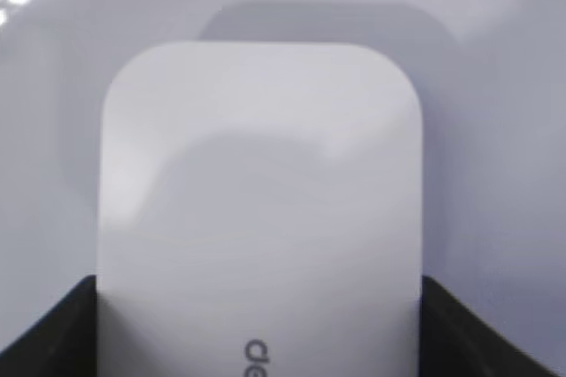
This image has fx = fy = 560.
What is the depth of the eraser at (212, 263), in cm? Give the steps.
Physical size: about 6.0 cm
Edges: (98, 262), (421, 267)
Apparent size = sqrt((421 - 98)^2 + (267 - 262)^2) = 323 px
Distance from the camera = focal length * physical size / apparent size = 560 * 6.0 / 323 = 10.4 cm
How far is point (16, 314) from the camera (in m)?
0.14
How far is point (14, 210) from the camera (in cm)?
14.0
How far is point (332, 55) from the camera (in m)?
0.10
